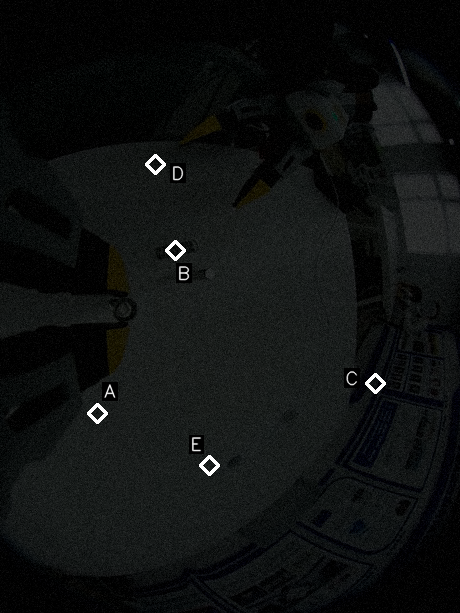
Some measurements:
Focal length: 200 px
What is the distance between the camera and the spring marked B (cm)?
about 24.1 cm

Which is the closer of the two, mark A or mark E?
mark A

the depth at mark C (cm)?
about 218.6 cm

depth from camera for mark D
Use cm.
about 20.6 cm

